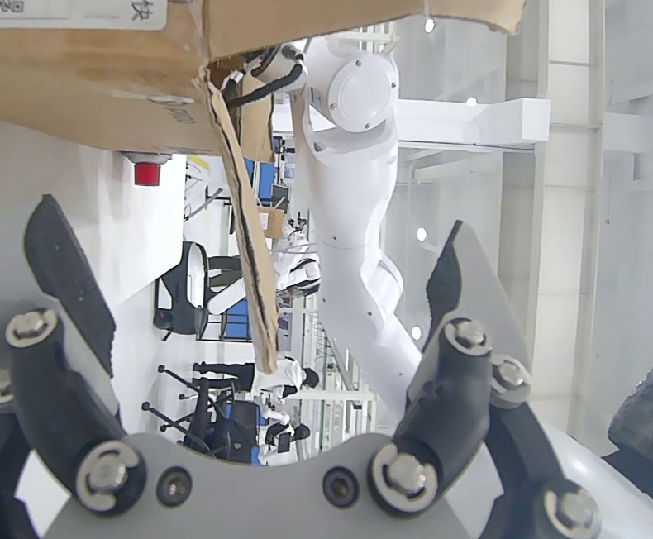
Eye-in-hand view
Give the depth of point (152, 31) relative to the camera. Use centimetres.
12.6
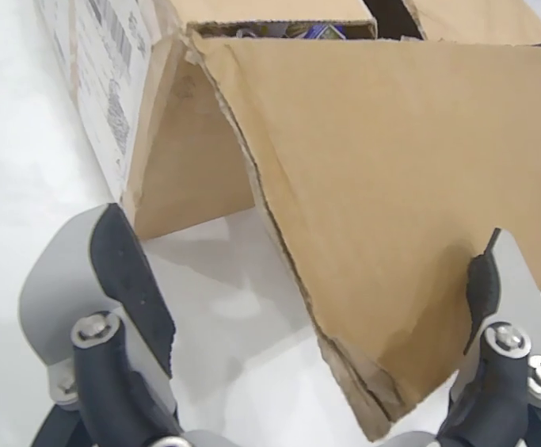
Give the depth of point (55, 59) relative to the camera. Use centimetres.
27.6
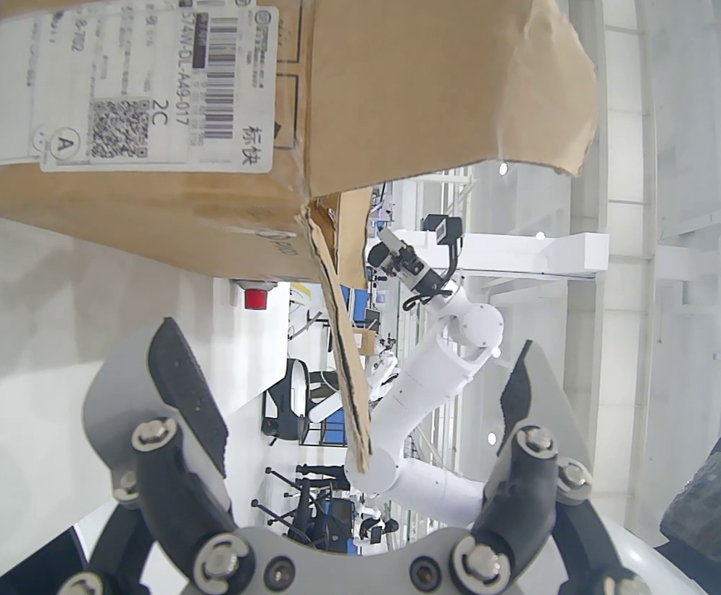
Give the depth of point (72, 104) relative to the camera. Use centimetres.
14.9
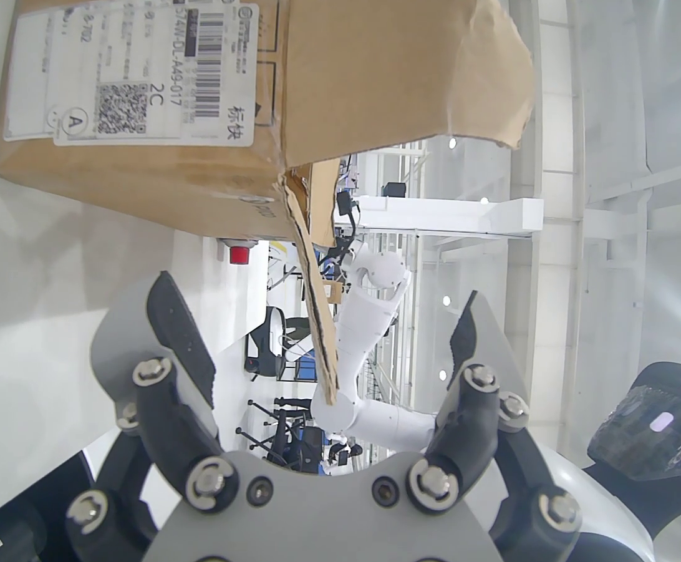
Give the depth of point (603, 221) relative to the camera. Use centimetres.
462.9
